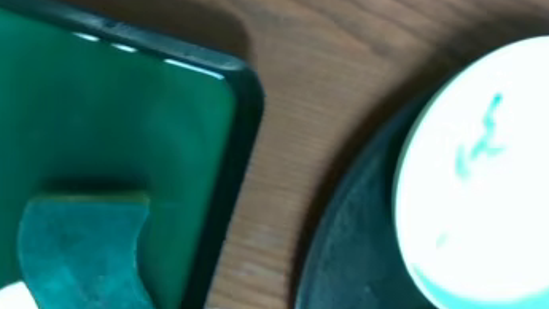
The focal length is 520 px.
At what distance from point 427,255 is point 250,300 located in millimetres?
117

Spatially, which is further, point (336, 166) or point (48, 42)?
point (336, 166)

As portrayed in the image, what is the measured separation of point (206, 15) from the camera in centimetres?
31.2

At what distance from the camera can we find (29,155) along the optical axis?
0.28 m

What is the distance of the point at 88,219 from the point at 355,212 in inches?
6.59

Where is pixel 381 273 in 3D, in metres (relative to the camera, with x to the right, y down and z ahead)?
(0.068, 0.078, 0.354)

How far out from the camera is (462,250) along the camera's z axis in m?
0.36

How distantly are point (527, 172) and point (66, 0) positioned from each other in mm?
316

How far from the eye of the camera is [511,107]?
0.36 meters

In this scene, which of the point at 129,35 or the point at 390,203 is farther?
the point at 390,203

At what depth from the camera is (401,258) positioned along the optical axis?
358 millimetres

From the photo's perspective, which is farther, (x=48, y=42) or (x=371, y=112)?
(x=371, y=112)

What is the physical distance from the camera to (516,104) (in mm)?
362

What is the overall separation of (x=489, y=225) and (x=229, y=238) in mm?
174

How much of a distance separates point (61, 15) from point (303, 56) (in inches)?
5.88

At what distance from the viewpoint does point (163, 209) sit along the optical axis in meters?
0.31

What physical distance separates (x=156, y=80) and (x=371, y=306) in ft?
0.66

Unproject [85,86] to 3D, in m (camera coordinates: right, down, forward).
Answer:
(-0.111, -0.040, 0.290)

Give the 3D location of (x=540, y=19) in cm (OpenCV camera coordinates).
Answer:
(17.8, -9.1, 38.5)

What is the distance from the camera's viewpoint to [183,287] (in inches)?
12.40

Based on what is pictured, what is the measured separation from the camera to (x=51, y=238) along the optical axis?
265mm
